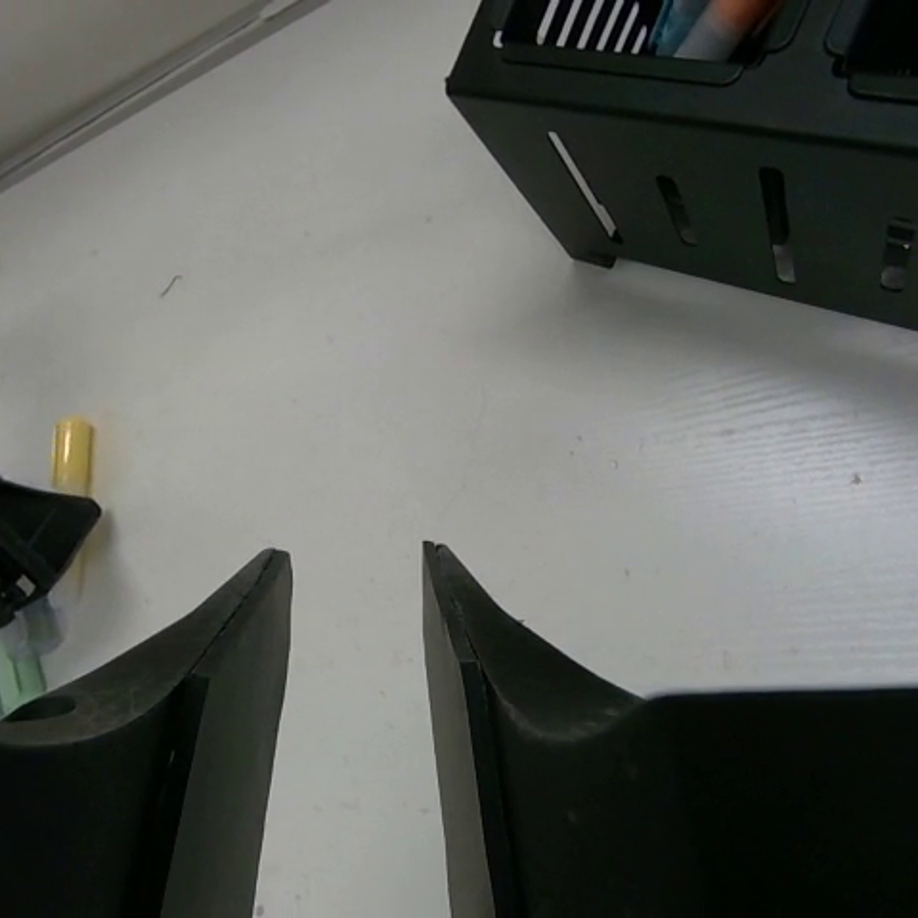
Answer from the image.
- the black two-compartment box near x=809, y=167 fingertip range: 145 mm
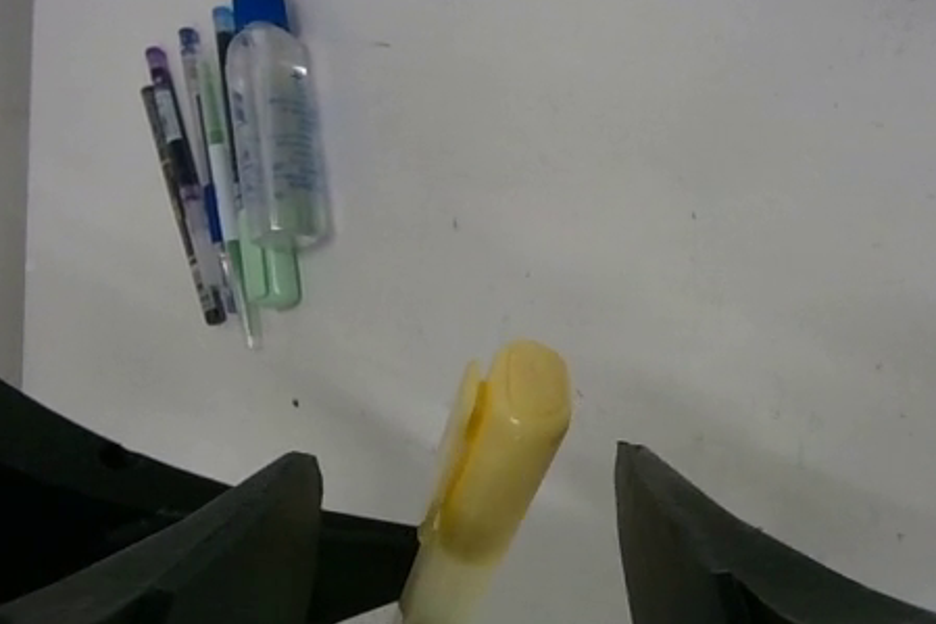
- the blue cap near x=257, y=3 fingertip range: 269 mm
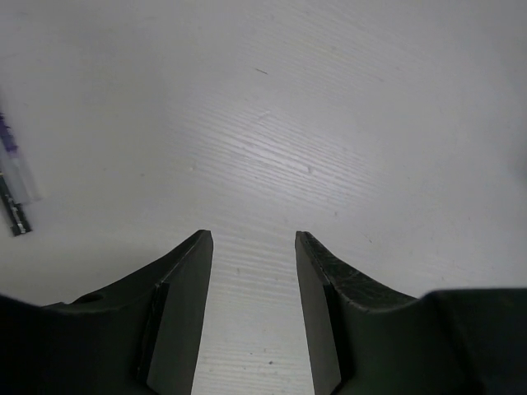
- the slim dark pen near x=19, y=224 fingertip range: 142 mm
